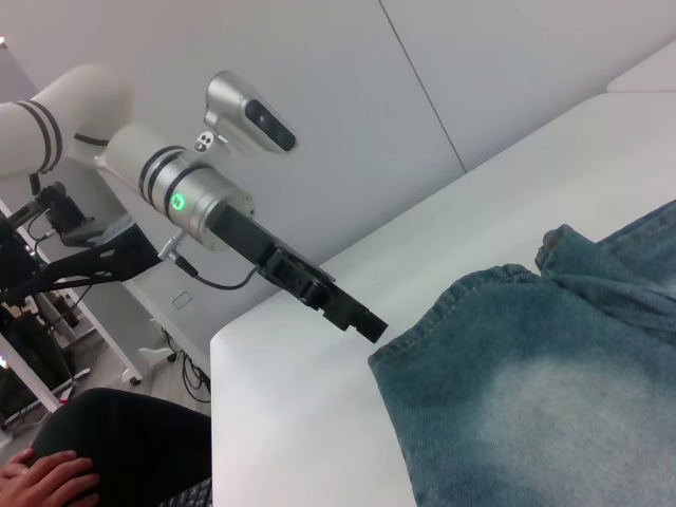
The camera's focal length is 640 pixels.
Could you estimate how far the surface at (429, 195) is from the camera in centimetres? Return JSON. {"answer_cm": 84.8}
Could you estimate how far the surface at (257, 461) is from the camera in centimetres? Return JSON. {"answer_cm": 49.1}
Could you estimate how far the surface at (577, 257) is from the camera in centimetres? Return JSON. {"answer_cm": 43.6}
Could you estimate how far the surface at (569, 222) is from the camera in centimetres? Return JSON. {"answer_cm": 55.7}
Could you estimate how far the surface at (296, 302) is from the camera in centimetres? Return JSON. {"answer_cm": 75.1}
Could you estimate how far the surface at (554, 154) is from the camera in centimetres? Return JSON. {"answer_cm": 72.2}
